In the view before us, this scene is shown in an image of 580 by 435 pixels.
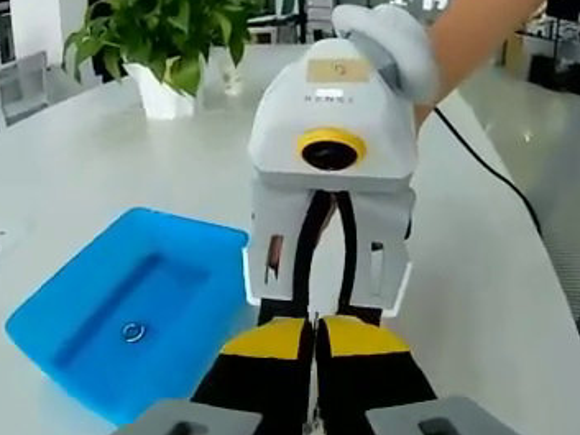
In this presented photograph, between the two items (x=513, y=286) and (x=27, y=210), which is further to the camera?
(x=27, y=210)

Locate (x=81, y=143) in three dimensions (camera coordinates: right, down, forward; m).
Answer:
(-0.406, -0.126, 0.573)

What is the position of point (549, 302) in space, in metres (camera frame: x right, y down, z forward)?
(0.212, 0.082, 0.225)

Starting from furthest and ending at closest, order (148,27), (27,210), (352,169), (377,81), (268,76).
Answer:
(268,76)
(148,27)
(27,210)
(352,169)
(377,81)

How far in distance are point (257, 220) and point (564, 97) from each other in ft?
18.605

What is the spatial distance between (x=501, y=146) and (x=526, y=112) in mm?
1352

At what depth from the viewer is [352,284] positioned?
0.533ft

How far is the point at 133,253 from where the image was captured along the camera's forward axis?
0.290 meters

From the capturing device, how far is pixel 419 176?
0.417 m

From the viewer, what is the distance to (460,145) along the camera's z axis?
0.495 m

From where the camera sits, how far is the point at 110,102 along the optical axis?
0.830 m

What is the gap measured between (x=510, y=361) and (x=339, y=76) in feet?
0.719

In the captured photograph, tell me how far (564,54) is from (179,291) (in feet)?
19.241

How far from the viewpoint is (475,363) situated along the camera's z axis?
0.199 metres

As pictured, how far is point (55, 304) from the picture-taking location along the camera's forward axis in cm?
21.0

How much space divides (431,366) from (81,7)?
3.415 m

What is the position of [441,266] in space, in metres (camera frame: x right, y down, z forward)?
(0.131, 0.047, 0.283)

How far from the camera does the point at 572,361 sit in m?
0.174

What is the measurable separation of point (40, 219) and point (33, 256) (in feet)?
0.270

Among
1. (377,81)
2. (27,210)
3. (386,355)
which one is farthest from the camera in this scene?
(27,210)

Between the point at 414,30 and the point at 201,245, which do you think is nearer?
the point at 414,30

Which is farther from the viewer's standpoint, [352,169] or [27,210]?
[27,210]

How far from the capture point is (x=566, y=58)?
11.720 ft
